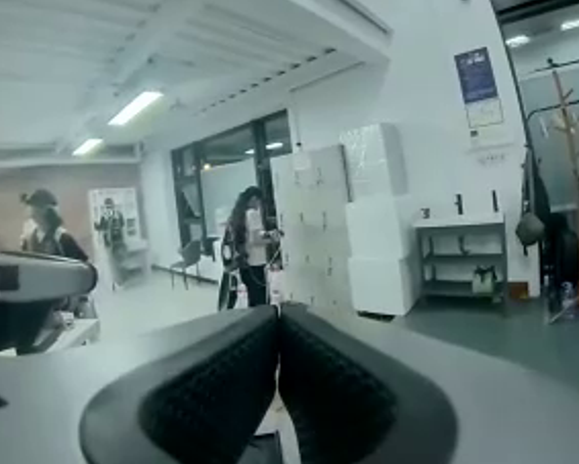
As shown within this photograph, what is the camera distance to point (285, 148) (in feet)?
13.07

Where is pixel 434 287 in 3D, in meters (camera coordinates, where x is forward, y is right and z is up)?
(2.634, 1.251, -0.515)

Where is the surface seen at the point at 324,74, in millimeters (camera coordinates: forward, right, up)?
(3057, 393, 1689)

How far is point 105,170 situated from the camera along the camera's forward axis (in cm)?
492.1

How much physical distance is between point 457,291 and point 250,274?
1776 millimetres

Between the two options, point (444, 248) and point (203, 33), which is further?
point (444, 248)

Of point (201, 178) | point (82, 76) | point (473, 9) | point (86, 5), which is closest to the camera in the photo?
point (86, 5)

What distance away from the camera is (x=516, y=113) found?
205.5 cm

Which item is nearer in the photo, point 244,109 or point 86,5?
point 86,5

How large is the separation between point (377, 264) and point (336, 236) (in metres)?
0.49

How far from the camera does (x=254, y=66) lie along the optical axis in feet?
10.08

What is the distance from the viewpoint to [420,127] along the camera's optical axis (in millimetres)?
2598

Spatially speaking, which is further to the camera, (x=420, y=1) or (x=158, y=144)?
(x=158, y=144)

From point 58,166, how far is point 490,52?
20.239 feet

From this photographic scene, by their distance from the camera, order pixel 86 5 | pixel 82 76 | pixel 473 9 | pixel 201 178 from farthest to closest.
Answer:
1. pixel 201 178
2. pixel 82 76
3. pixel 473 9
4. pixel 86 5

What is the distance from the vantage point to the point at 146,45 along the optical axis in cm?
190.2

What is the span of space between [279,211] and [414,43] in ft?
7.19

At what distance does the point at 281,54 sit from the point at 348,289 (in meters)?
2.45

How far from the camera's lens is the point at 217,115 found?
4396 millimetres

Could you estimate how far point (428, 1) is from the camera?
2.19 meters

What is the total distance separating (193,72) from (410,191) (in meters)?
2.60

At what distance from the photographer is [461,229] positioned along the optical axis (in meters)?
2.47

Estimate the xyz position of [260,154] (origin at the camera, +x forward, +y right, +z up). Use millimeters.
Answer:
(4255, -405, 1080)
